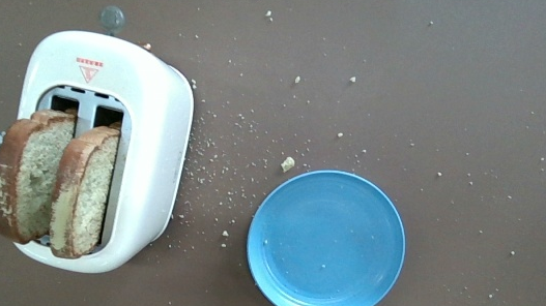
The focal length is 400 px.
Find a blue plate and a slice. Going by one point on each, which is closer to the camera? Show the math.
Blue plate: at (326, 245), depth ~ 52.0 cm
Slice: at (29, 152), depth ~ 30.2 cm
Compare the depths: 30.2 < 52.0
Answer: slice
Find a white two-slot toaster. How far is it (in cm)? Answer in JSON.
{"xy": [104, 77], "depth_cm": 34.6}
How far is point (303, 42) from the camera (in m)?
0.486
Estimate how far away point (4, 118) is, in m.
0.515
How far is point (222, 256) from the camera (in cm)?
53.5
